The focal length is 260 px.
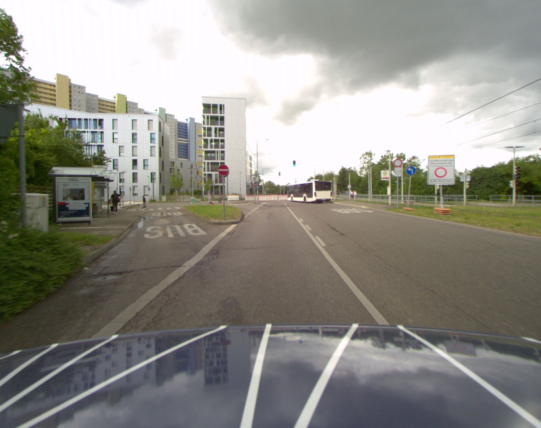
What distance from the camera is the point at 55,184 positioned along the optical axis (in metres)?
11.1

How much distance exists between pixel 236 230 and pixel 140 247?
4.17 metres

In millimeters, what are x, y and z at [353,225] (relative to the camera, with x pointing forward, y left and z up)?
(11630, -3736, -502)

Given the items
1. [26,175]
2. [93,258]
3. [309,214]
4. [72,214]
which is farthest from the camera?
[309,214]

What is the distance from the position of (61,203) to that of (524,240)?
55.9 feet

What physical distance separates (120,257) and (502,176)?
45509 mm

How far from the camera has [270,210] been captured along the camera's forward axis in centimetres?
2293

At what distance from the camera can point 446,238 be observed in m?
8.18

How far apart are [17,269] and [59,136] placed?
14190mm

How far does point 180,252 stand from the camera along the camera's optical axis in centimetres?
750

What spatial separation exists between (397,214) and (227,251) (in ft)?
39.7

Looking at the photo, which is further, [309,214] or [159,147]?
[159,147]

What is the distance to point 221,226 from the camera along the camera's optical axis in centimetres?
1273

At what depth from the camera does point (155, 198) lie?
160 ft

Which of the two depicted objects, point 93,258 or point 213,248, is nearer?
point 93,258

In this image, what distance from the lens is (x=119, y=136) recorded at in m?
54.0

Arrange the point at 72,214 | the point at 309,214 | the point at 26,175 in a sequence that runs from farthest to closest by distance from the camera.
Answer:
1. the point at 309,214
2. the point at 72,214
3. the point at 26,175

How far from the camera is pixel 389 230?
1020cm

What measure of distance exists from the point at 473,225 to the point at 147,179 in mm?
56145

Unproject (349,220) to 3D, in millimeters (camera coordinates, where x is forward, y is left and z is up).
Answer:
(13833, -4257, -281)

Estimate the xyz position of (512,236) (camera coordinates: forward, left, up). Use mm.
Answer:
(8057, -7508, -673)

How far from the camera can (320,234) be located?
9.63m
